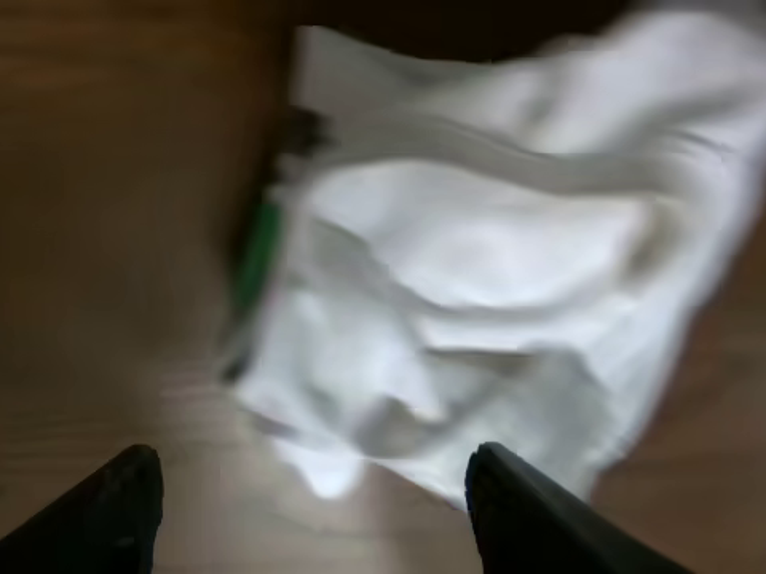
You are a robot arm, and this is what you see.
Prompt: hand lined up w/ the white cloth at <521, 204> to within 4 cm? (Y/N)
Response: N.

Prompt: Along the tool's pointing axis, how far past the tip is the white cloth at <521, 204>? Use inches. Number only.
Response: 3.3

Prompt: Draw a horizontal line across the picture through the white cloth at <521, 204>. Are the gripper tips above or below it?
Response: Below.

